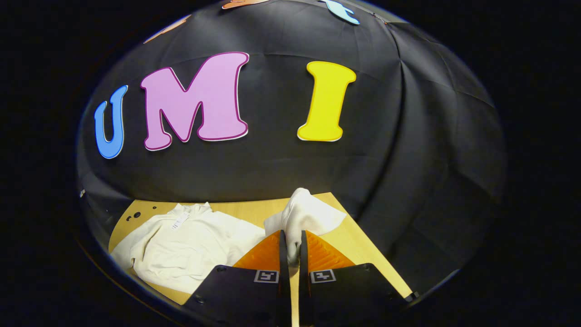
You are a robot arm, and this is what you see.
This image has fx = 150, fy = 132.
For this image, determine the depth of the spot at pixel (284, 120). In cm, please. Around 42.9 cm.
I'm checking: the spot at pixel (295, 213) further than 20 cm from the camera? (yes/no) no
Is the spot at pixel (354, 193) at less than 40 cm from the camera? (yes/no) no
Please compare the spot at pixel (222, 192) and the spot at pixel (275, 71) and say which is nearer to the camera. The spot at pixel (275, 71) is nearer the lens.
